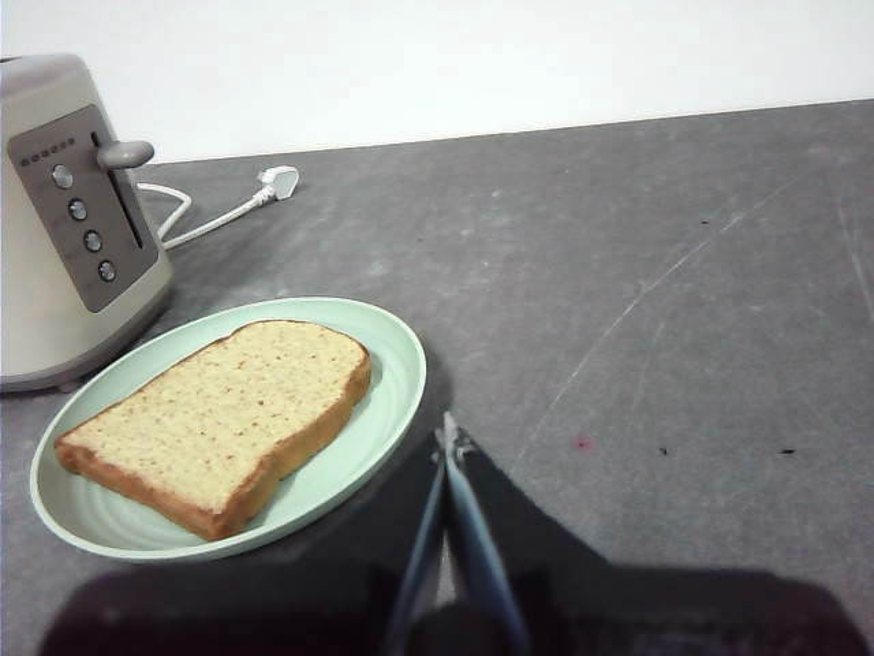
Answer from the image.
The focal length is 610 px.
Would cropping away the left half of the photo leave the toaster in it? No
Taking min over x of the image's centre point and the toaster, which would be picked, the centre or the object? The object
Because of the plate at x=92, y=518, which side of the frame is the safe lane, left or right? Right
